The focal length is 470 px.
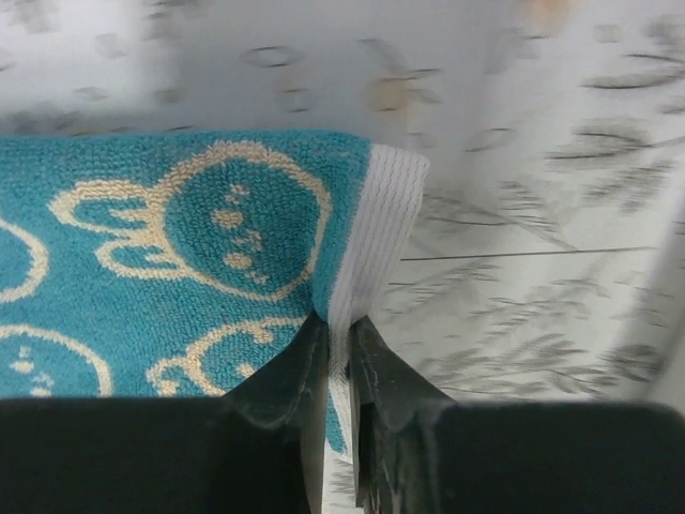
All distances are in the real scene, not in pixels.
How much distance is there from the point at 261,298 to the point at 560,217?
8.9 centimetres

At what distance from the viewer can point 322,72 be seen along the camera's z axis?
109mm

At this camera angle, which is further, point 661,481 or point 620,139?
point 620,139

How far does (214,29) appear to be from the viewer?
0.339 ft

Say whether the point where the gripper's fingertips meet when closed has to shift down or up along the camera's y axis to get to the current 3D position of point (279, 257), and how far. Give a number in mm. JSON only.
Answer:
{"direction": "up", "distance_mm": 19}

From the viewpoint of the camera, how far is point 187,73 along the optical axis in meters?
0.108

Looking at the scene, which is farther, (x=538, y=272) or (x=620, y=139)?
(x=538, y=272)

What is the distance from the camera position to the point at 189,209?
0.116 meters

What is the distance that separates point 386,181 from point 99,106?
0.072 meters

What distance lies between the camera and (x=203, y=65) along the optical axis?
0.353 feet

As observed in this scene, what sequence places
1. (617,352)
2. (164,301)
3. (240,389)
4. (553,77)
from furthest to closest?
(617,352) → (164,301) → (553,77) → (240,389)

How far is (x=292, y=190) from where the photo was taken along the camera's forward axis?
115mm

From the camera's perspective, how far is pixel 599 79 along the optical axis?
11.1cm

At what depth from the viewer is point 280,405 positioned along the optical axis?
0.242 feet

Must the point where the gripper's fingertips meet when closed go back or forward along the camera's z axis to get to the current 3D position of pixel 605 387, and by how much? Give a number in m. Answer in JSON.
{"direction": "forward", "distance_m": 0.026}

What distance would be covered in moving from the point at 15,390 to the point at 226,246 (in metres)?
0.098

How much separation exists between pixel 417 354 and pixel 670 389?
8.7cm

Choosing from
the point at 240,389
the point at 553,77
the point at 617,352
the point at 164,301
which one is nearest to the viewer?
the point at 240,389

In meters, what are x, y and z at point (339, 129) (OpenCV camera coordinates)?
(-0.001, -0.032, 0.117)

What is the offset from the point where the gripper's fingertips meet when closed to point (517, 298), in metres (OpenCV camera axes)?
(0.058, -0.006, 0.000)

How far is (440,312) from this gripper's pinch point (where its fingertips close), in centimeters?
3.3

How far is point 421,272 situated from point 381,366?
5.4 cm

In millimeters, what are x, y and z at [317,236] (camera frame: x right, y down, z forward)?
(-7, -5, 123)

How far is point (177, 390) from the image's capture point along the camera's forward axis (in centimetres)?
15.6

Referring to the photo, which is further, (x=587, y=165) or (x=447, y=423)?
(x=587, y=165)

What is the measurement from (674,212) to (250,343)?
13.1 centimetres

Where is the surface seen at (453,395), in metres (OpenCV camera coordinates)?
(0.042, 0.053, 0.177)
